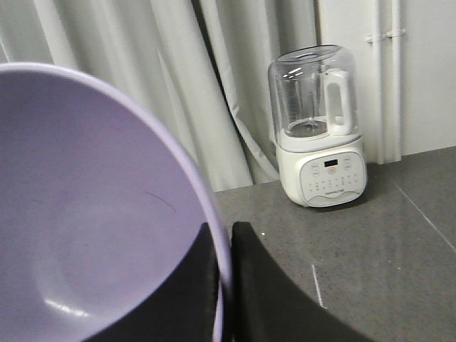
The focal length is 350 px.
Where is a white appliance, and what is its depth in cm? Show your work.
Pixel: (318, 138)
Opposite edges: (308, 47), (326, 206)
Size in pixels = √((326 − 308)² + (206 − 47)²) = 160 px
True size ≈ 38.5 cm
Distance from the camera = focal length × true size ÷ size in pixels = 350 × 38.5 ÷ 160 = 84.2 cm
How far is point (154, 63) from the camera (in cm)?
87.7
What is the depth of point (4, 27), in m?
0.854
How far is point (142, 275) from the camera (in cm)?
16.5
